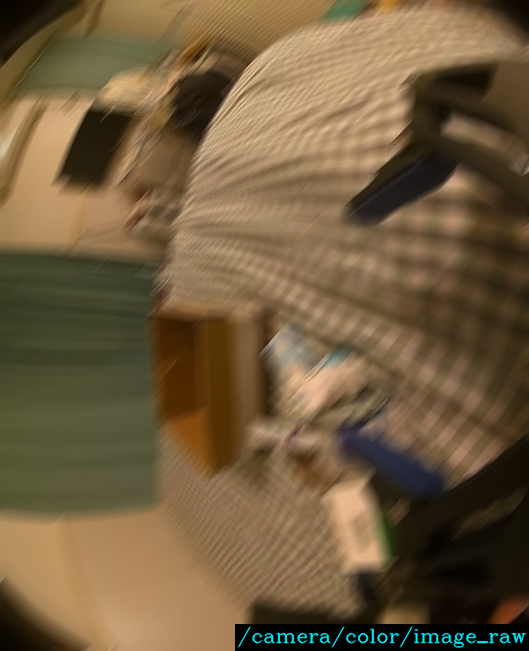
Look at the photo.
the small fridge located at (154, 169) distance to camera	1.437 meters
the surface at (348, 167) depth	0.147 meters
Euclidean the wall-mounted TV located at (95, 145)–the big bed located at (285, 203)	2.290 meters
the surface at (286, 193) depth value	0.229 meters
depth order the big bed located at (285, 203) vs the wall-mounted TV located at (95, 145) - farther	The wall-mounted TV
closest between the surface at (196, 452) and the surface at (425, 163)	The surface at (425, 163)
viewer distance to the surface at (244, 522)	0.425 meters
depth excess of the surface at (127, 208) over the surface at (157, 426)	0.351 meters
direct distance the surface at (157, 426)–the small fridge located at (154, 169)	1.789 meters
